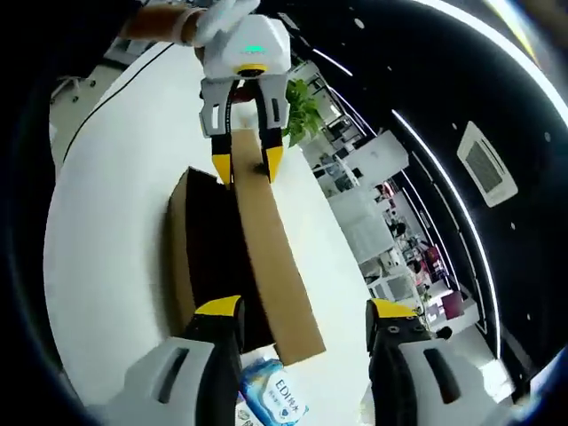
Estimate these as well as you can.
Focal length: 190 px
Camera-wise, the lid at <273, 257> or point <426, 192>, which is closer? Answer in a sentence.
I'd say the lid at <273, 257>.

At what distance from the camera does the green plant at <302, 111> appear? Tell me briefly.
65.8cm from the camera.

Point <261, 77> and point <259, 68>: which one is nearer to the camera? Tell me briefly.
Looks like point <259, 68>.

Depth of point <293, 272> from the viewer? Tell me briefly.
Looks like 15.8cm.

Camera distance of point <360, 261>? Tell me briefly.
104.9cm.

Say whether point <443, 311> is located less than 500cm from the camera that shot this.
yep

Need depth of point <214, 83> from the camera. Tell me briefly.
Looks like 14.7cm.

